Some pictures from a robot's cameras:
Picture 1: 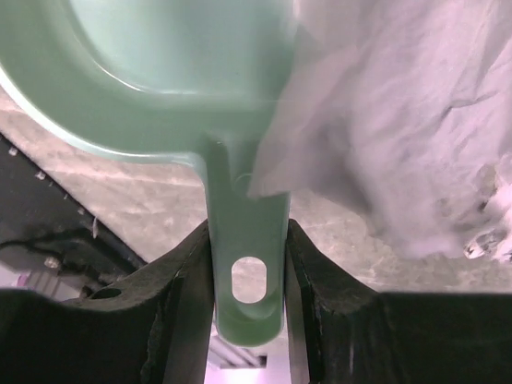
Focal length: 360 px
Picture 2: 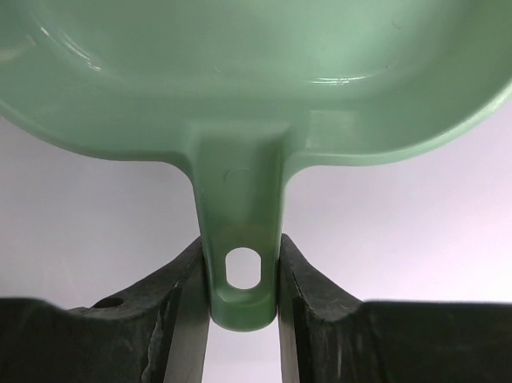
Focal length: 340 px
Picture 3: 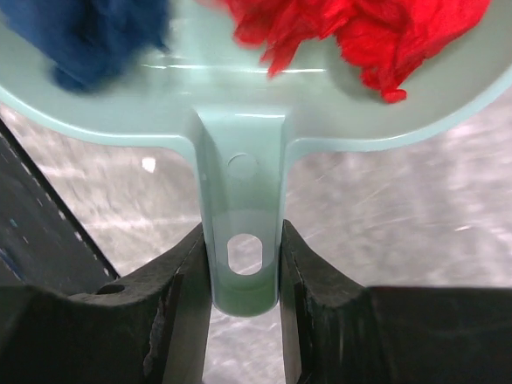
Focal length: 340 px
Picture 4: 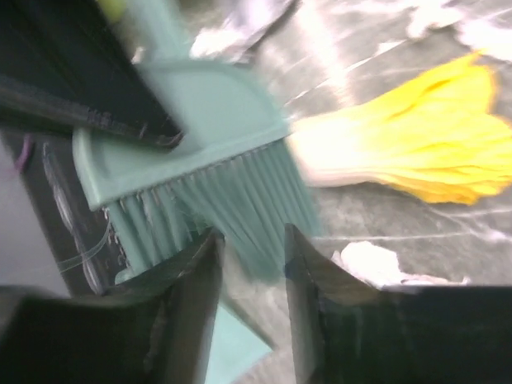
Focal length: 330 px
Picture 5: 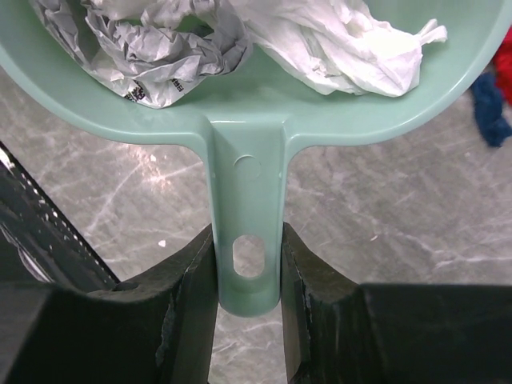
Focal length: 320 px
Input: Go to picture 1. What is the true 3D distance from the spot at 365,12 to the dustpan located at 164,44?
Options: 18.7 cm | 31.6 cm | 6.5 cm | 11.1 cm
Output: 6.5 cm
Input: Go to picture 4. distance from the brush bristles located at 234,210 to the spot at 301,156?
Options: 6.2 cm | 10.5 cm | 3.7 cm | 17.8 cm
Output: 17.8 cm
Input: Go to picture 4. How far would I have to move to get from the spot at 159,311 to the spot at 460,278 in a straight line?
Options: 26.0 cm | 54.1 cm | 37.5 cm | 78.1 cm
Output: 37.5 cm
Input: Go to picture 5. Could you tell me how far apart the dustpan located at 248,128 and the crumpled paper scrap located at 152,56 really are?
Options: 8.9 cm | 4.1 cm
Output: 4.1 cm
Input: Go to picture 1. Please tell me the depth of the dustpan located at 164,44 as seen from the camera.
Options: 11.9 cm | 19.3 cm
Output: 11.9 cm
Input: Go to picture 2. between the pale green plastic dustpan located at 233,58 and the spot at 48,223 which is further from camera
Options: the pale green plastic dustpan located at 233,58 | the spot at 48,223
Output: the spot at 48,223
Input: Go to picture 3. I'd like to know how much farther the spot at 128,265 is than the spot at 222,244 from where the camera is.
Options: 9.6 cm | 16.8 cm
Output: 16.8 cm
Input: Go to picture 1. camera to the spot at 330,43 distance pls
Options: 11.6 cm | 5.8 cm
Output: 11.6 cm
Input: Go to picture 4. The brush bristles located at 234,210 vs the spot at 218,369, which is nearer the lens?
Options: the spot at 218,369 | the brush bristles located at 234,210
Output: the brush bristles located at 234,210
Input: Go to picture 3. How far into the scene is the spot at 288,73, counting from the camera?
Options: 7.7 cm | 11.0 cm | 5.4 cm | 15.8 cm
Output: 11.0 cm
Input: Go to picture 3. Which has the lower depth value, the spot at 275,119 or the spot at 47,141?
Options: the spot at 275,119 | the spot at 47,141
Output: the spot at 275,119
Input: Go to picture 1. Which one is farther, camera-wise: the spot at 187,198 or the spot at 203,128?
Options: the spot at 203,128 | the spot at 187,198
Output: the spot at 187,198
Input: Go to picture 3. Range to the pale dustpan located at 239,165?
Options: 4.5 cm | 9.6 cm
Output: 9.6 cm
